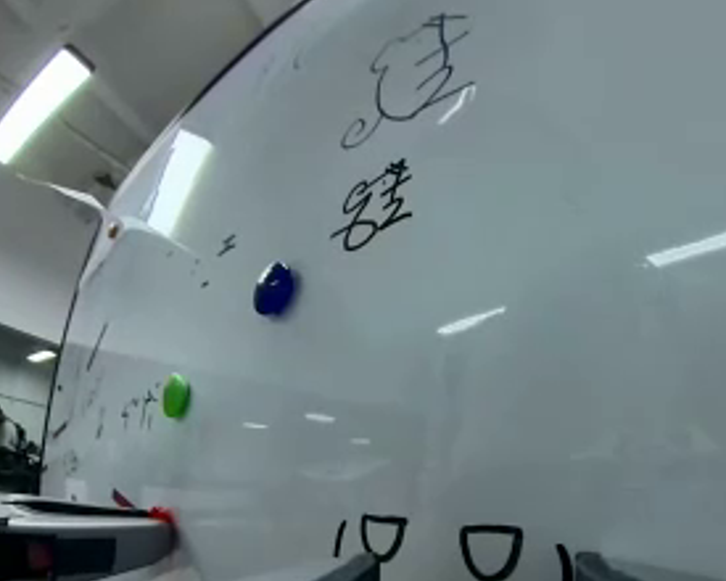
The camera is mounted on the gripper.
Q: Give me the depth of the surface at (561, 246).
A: 12.1cm.
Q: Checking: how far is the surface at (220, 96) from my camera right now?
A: 54.4cm.
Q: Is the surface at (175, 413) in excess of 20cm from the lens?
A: Yes.
